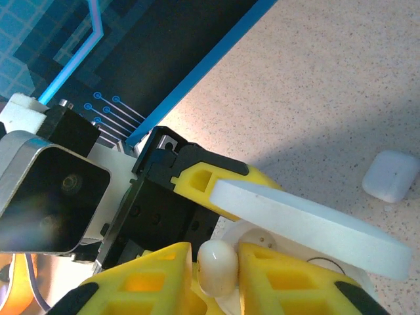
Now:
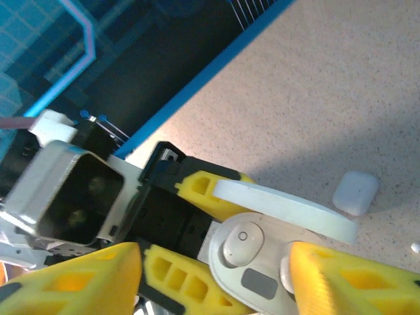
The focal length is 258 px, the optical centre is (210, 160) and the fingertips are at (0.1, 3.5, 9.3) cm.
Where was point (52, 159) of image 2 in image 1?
[11, 155]
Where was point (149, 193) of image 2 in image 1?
[142, 188]
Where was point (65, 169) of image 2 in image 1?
[25, 168]
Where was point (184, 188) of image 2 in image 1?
[181, 183]
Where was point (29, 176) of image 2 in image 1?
out of view
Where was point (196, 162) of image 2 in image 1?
[197, 151]
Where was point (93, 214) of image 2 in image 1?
[74, 214]
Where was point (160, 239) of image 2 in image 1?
[157, 240]
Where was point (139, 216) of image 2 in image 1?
[131, 214]
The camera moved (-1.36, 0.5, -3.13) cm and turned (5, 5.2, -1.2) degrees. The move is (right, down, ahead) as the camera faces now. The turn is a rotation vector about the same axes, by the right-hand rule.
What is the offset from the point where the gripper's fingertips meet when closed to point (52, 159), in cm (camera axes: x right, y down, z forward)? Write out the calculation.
Same point in image 1: (11, 155)
Lens distortion: small
Without the rotation = (11, 155) rotated by (-5, -5.2, 1.2) degrees = (-30, 173)
Parallax in x = -30 − 52 = -82 px
Pixels from centre = -30 − 210 = -240 px
Depth = (focal length × move right − pixels from centre × move ahead) ÷ parallax = (258 × (-1.36) − (-240) × (-3.13)) ÷ (-82) = (-350.88 − 751.2) ÷ (-82) = -1102.08 ÷ (-82) = 13.4 cm
Right of the camera = (x − centre x) × depth ÷ focal length = (52 − 210) × 13.4 ÷ 258 = -8.2 cm
Down from the camera = (y − centre y) × depth ÷ focal length = (159 − 160) × 13.4 ÷ 258 = -0.1 cm
From the fingertips = (right, down, depth) − fingertips = (-8.2, -0.1, 13.4) − (0.1, 3.5, 9.3) = (-8.3, -3.6, 4.1) cm
If I closed now, would that point be between the fingertips? no
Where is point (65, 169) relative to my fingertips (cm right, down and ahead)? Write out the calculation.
Same point in image 1: (25, 168)
Lens distortion: small
Without the rotation = (25, 168) rotated by (-5, -5.2, 1.2) degrees = (-15, 188)
Parallax in x = -15 − 65 = -80 px
Pixels from centre = -15 − 210 = -225 px
Depth = (focal length × move right − pixels from centre × move ahead) ÷ parallax = (258 × (-1.36) − (-225) × (-3.13)) ÷ (-80) = (-350.88 − 704.25) ÷ (-80) = -1055.13 ÷ (-80) = 13.2 cm
Right of the camera = (x − centre x) × depth ÷ focal length = (65 − 210) × 13.2 ÷ 258 = -7.4 cm
Down from the camera = (y − centre y) × depth ÷ focal length = (169 − 160) × 13.2 ÷ 258 = 0.5 cm
From the fingertips = (right, down, depth) − fingertips = (-7.4, 0.5, 13.2) − (0.1, 3.5, 9.3) = (-7.5, -3.0, 3.9) cm
If I closed now, would that point be between the fingertips? no
